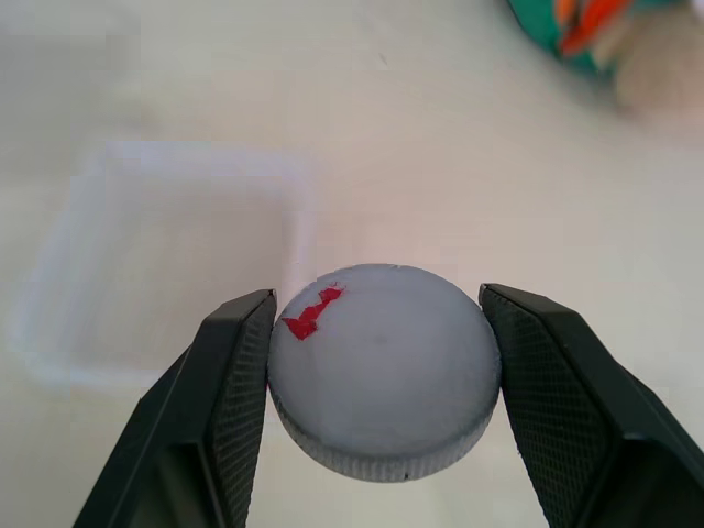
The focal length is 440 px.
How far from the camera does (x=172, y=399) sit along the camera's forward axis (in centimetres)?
6.3

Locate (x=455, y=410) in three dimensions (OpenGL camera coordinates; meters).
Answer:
(0.020, -0.028, -0.079)

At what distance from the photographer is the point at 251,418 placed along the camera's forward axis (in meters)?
0.077

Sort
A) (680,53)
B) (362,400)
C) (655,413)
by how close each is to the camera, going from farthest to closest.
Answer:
(680,53), (362,400), (655,413)

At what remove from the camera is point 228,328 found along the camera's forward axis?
0.076m

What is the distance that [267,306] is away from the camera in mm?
96

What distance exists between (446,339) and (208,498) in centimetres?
5.1

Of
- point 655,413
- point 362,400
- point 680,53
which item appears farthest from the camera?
point 680,53

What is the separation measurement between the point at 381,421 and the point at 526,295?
0.040 m

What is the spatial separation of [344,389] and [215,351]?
2.5 cm

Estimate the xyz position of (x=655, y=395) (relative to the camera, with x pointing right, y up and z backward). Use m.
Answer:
(0.044, -0.020, -0.062)

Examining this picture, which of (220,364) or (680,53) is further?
(680,53)

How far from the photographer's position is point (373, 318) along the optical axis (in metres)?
0.091

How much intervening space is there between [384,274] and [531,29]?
35.9cm

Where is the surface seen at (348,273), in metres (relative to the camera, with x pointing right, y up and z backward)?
(0.000, -0.004, -0.104)

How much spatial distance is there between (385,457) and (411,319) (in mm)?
28

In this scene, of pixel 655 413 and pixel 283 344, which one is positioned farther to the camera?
pixel 283 344

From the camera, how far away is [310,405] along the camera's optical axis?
8.1 centimetres

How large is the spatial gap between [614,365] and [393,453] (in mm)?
38

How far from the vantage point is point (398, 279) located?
0.329 feet

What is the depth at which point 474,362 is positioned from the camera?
0.281 ft

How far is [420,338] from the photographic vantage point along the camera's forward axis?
3.43 inches

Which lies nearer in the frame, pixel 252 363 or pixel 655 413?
pixel 655 413
